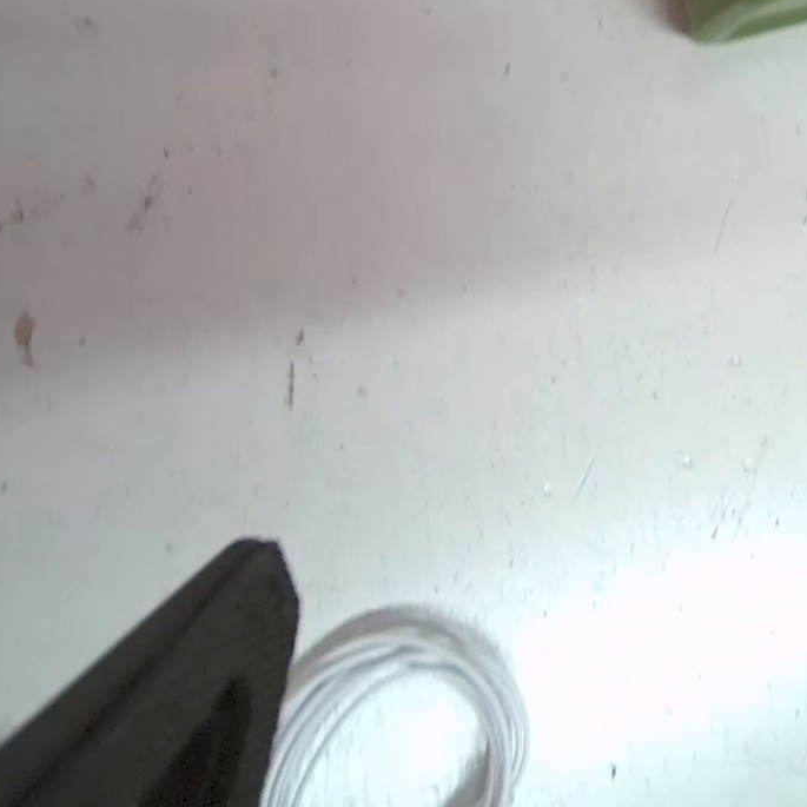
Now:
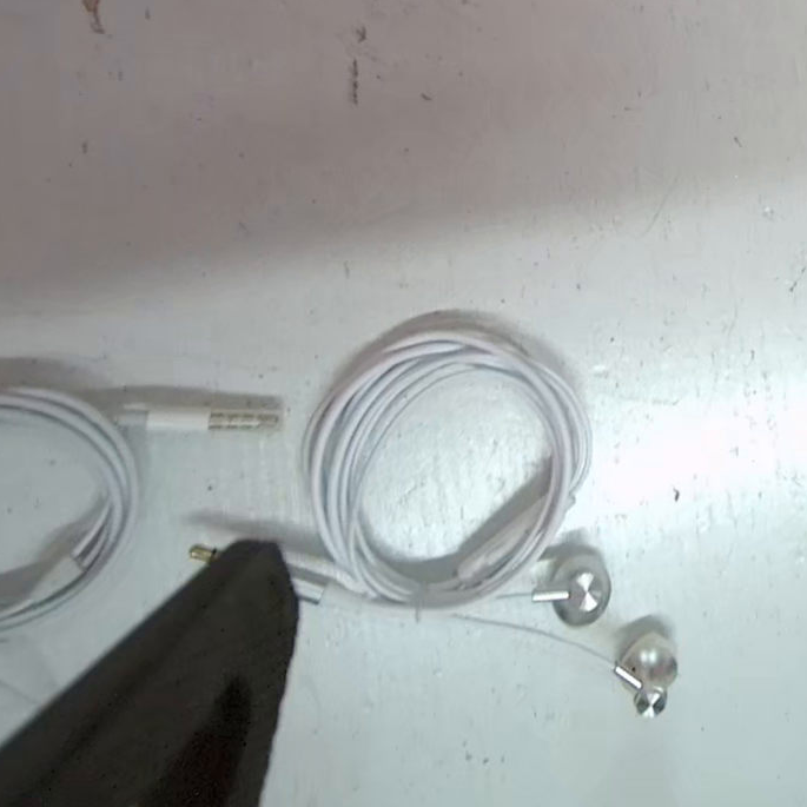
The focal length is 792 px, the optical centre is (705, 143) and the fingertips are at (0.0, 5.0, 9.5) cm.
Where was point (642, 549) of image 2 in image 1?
out of view
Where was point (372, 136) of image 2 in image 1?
[307, 437]
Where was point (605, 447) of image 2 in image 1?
[542, 731]
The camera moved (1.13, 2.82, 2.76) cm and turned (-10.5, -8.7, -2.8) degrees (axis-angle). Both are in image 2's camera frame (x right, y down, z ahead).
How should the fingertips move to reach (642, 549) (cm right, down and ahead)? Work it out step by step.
Match in image 1: out of view, so can't triangulate
Estimated depth ≈ 21.6 cm
Right of the camera ≈ -1.7 cm
Down from the camera ≈ 10.4 cm
Offset = (right, down, depth) - fingertips = (-1.7, 10.4, 21.6) - (0.0, 5.0, 9.5) = (-1.7, 5.4, 12.1) cm
Would closing now pinch that exact spot? no
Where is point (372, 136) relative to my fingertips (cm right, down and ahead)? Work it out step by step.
Match in image 1: (307, 437)
Lens distortion: small, but non-square pixels can throw off triangulation
Estimated depth ≈ 19.5 cm
Right of the camera = (x - centre x) × depth / focal length = (372 - 705) × 19.5 / 792 = -8.2 cm
Down from the camera = (y - centre y) × depth / focal length = (136 - 143) × 19.5 / 792 = -0.2 cm
Offset = (right, down, depth) - fingertips = (-8.2, -0.2, 19.5) - (0.0, 5.0, 9.5) = (-8.2, -5.2, 10.0) cm
Would closing now pinch that exact spot? no
